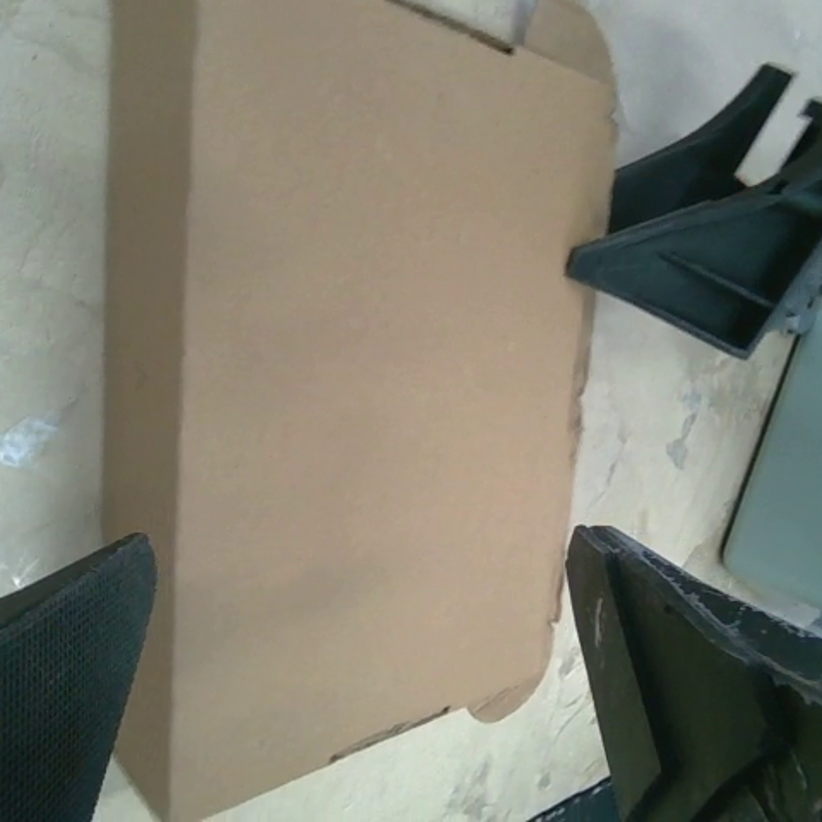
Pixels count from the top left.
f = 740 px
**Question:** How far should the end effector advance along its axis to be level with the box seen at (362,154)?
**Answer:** about 132 mm

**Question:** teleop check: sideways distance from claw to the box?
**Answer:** left: 7 mm

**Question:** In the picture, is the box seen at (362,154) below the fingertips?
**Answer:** no

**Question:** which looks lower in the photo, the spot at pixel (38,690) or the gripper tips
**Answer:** the spot at pixel (38,690)

